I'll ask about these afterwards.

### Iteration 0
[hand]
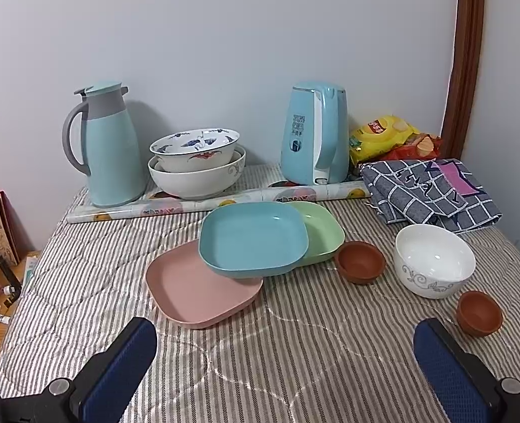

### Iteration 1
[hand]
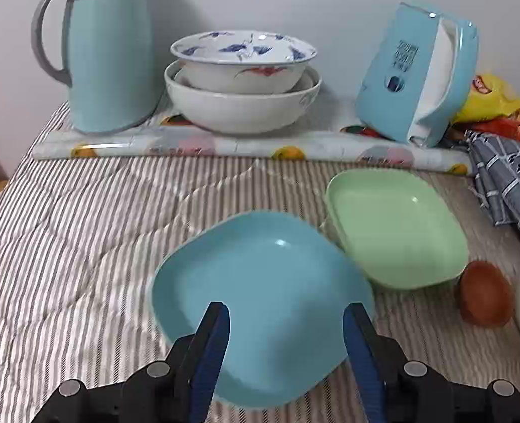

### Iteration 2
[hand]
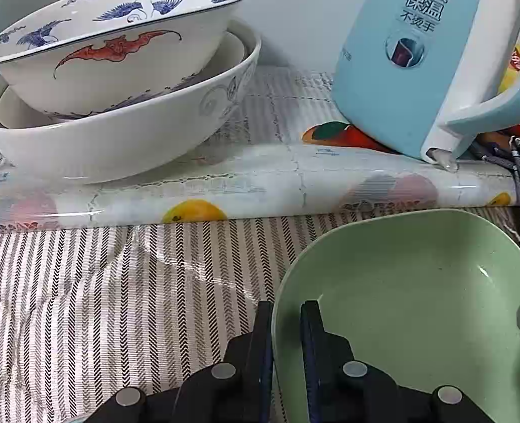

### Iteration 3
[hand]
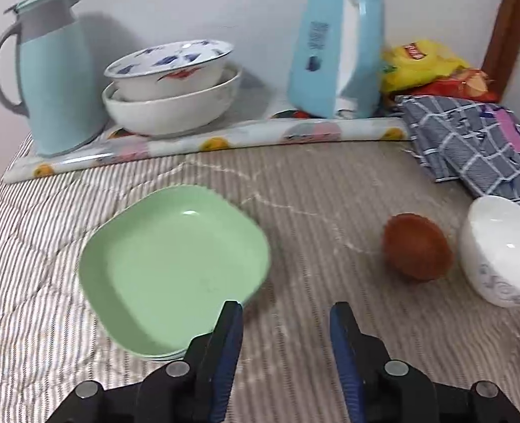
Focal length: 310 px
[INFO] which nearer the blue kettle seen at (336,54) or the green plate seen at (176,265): green plate
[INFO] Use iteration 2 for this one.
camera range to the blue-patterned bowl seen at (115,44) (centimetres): 10.8
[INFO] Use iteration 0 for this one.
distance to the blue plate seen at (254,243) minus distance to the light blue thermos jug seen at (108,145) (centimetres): -10.3
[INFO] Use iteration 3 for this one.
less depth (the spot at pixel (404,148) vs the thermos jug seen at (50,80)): thermos jug seen at (50,80)
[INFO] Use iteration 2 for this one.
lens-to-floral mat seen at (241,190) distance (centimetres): 17.3
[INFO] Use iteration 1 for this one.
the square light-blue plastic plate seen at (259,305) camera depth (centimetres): 23.1
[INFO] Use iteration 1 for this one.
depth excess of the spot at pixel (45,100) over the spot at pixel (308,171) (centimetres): 9.4
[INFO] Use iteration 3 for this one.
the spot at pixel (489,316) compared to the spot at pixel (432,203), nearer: spot at pixel (489,316)
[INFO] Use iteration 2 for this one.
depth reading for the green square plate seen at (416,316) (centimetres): 13.0
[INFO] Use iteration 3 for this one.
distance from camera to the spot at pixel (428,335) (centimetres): 22.1
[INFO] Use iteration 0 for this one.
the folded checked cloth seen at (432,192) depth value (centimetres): 53.8
